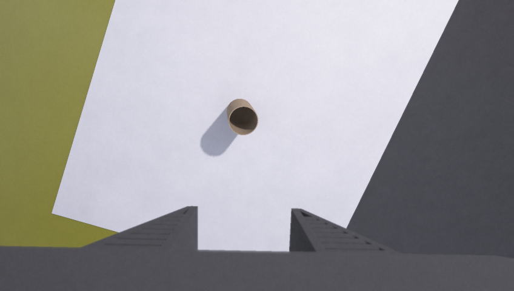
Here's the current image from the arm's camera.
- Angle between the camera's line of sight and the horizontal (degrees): 73 degrees
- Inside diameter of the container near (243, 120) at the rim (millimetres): 34 mm
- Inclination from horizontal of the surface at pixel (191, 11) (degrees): 0 degrees
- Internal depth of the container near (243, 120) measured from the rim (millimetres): 58 mm
